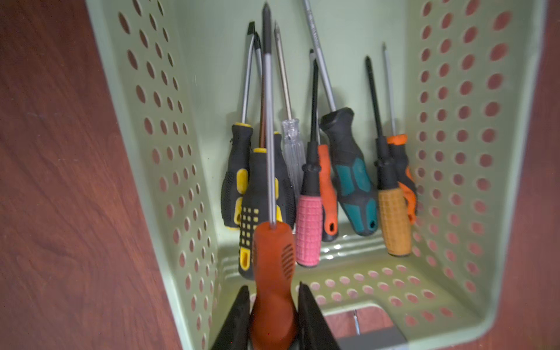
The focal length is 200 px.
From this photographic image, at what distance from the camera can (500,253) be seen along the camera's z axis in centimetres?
12.7

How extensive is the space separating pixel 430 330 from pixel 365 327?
0.374 ft

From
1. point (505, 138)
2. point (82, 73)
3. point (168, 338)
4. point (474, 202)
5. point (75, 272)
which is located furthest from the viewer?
point (168, 338)

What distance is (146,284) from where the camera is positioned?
0.199 metres

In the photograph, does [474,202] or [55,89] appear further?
[55,89]

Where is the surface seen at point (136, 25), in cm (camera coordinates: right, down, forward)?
(-8.1, -8.2, 11.3)

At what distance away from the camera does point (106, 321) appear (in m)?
0.203

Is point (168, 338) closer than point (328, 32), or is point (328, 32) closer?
point (328, 32)

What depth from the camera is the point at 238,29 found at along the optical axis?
162mm

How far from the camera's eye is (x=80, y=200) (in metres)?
0.177

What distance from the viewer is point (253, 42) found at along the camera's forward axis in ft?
0.532

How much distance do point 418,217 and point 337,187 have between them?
0.263 ft

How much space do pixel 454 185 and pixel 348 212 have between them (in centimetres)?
7.9

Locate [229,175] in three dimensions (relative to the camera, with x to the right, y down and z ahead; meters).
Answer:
(-0.040, -0.001, 0.167)

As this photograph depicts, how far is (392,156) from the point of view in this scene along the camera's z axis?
175 millimetres

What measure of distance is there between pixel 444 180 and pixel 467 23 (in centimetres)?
9.9

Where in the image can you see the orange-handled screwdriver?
[274,255]

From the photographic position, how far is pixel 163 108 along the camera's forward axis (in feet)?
0.430
